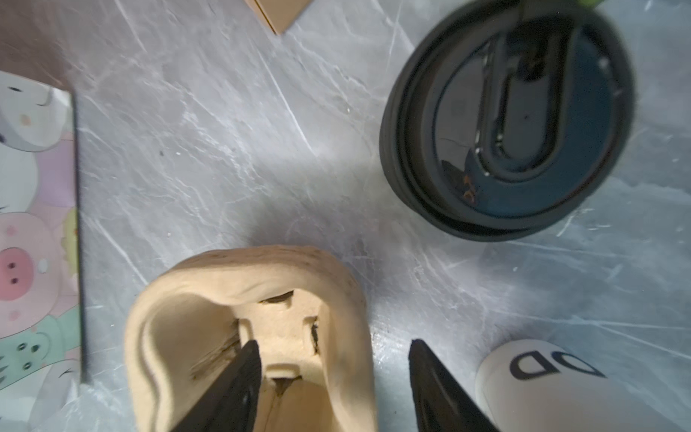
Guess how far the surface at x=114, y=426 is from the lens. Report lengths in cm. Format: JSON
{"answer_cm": 19.5}

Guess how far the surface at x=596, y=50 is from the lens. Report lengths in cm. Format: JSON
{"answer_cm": 8.1}

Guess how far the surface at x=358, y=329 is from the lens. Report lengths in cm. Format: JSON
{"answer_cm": 9.8}

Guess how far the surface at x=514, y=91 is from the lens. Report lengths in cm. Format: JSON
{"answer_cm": 8.6}

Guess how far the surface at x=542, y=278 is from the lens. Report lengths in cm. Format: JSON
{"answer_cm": 14.9}

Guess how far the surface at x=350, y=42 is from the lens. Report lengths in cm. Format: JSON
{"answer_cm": 14.3}

